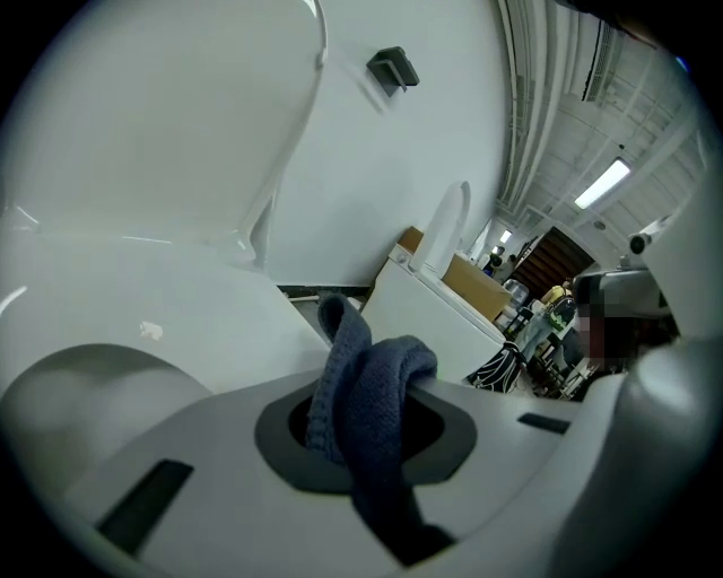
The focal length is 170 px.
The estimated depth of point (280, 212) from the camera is 0.530m.
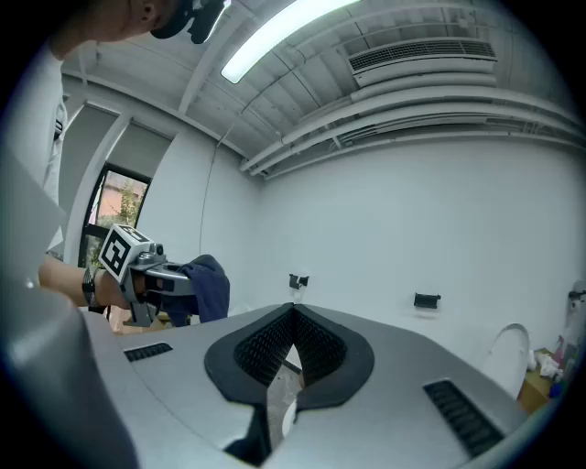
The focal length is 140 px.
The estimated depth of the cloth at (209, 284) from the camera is 0.181m.
